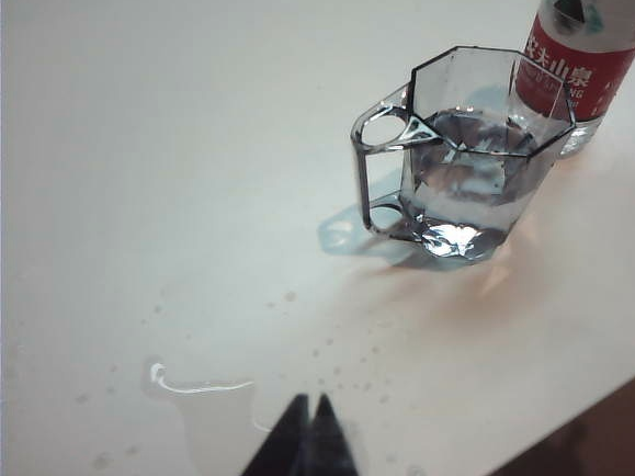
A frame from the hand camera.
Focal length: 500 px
Query: Is the mug at (472, 153) on the gripper's right or left side?
Result: Right, judging by the image.
Query: How far is the small puddle at (203, 400) from the end of the gripper fingers? Roughly is fine.
Result: I estimate 18 cm.
Query: Advance the TCP 10 cm along its approach direction: would it remain short of the mug at (472, 153)? Answer yes or no.
Result: Yes
